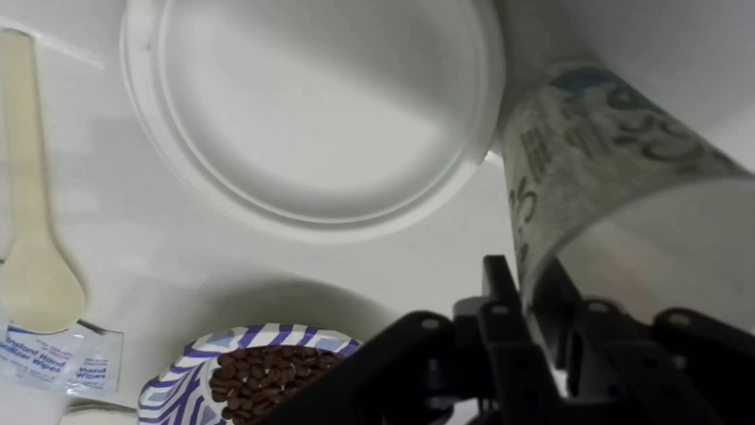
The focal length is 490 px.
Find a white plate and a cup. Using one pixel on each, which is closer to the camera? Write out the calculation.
White plate: pixel (315, 90), depth ≈ 21.1 cm
Cup: pixel (609, 178), depth ≈ 13.9 cm
Compare the depths: 13.9 < 21.1
Closer: cup
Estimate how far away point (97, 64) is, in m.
0.20
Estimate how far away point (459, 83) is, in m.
0.21
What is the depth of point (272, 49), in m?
0.20
